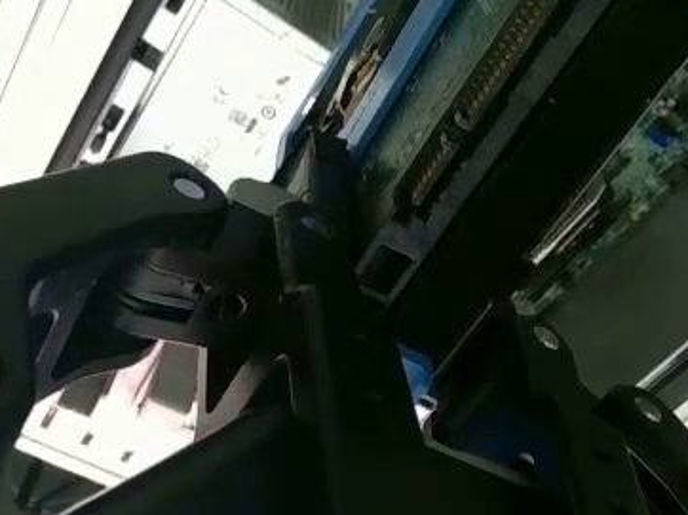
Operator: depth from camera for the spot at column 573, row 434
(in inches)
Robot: 3.7in
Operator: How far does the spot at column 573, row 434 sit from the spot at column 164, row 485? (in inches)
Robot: 2.0in
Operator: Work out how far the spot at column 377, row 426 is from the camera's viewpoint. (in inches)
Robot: 3.1in
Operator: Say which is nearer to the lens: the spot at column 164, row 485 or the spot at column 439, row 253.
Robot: the spot at column 164, row 485
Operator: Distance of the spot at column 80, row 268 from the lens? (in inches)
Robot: 3.5in
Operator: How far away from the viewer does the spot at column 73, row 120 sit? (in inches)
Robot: 13.6in
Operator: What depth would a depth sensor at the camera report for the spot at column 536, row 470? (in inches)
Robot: 3.9in
